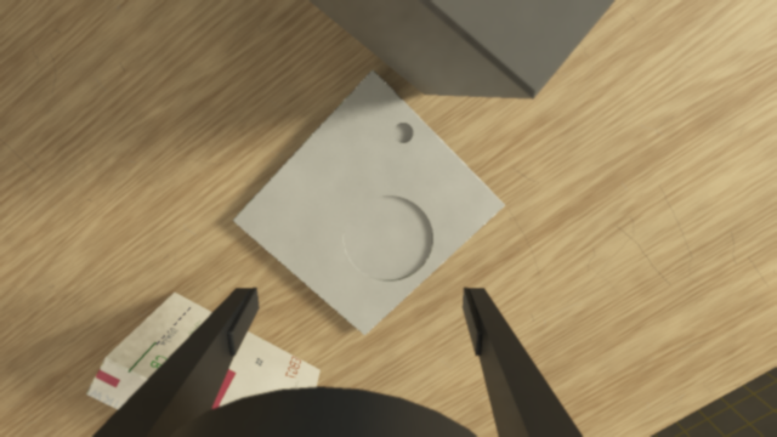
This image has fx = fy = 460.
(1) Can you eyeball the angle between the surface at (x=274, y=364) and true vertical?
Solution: 0°
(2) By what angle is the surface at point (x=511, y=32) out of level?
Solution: 0°
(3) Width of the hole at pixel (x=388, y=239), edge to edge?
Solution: 0.049 m
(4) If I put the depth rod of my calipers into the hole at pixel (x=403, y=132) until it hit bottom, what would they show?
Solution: 0.004 m
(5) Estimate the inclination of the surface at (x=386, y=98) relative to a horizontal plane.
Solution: 0°
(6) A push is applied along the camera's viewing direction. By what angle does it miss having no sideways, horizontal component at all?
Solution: 15°
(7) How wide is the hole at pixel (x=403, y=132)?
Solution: 0.011 m
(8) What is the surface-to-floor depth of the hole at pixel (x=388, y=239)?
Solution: 0.003 m
